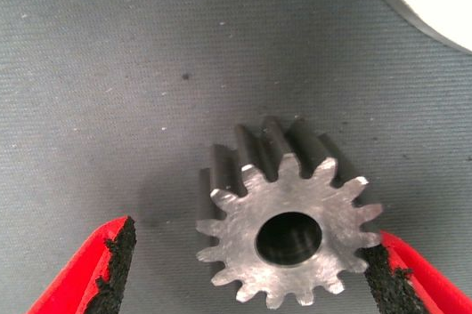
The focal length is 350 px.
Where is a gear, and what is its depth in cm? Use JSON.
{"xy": [285, 223], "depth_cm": 8.5}
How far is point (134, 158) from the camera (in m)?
0.093
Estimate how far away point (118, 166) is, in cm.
9.4
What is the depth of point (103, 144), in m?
0.091
